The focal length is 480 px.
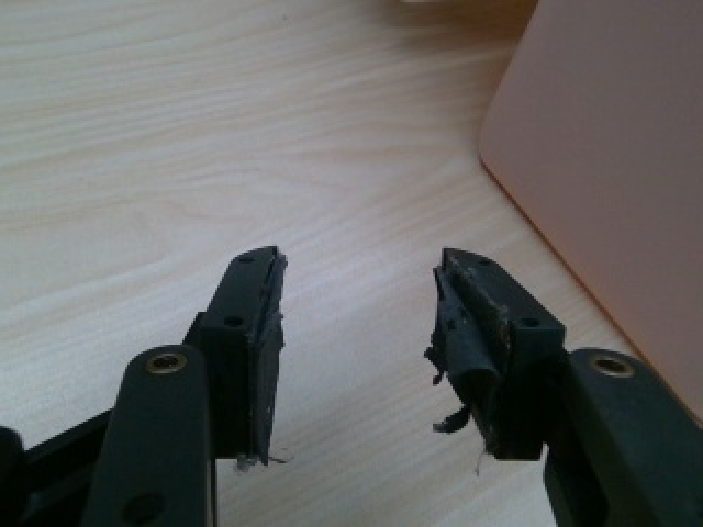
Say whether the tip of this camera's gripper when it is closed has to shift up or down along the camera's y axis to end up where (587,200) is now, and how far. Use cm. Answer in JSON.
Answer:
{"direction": "up", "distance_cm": 2.3}

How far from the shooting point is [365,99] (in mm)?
221

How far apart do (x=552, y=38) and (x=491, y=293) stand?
11.9 cm

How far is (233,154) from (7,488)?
15.1 centimetres

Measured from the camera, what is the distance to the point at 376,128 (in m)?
0.211

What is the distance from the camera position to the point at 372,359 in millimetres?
147

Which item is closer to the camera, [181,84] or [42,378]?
[42,378]

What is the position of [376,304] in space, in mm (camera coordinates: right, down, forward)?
(8, 13, 158)

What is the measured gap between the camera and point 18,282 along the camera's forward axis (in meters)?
0.139

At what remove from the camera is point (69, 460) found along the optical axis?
0.062 m

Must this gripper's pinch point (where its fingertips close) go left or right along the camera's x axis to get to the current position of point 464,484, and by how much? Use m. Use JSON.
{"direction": "right", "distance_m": 0.028}

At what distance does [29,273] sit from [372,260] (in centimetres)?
11.1

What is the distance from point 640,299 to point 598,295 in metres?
0.014

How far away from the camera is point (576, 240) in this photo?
0.175m

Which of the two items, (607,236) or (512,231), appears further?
(512,231)

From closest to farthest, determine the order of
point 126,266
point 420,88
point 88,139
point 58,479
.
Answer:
point 58,479, point 126,266, point 88,139, point 420,88

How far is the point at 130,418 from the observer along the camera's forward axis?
5.8cm

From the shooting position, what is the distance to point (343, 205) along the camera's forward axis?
0.592 ft

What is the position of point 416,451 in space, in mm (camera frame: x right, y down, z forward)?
(18, 52, 134)

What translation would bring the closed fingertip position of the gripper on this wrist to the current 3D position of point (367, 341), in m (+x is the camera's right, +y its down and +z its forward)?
(0.002, 0.022, 0.038)

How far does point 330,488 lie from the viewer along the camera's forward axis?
0.124m

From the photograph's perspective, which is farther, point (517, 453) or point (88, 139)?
point (88, 139)

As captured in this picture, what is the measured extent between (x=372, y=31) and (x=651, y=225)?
17.4 centimetres

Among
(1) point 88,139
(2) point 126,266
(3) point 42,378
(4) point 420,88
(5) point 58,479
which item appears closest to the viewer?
(5) point 58,479

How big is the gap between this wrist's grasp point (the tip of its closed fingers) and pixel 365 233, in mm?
64

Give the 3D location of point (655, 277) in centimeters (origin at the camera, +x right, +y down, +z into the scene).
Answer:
(9.5, 0.4, 15.5)

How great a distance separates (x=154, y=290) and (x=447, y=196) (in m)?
0.116
